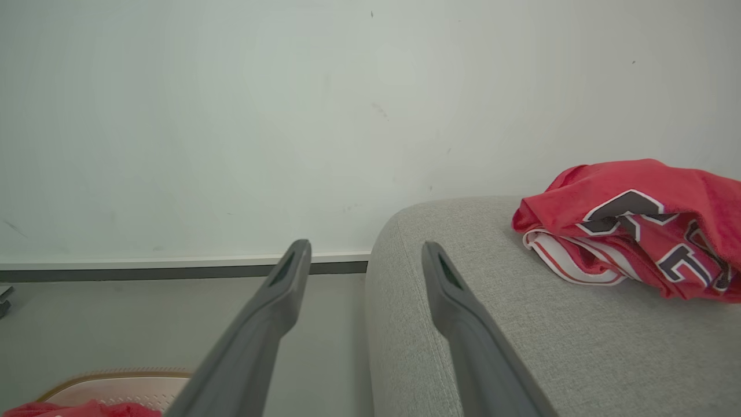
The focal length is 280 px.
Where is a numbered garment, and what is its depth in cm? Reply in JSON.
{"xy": [631, 219], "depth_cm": 20.8}
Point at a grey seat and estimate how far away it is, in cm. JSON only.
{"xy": [628, 352], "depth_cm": 19.4}
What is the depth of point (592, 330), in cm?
21.2
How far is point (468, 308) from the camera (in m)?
0.075
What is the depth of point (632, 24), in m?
0.508
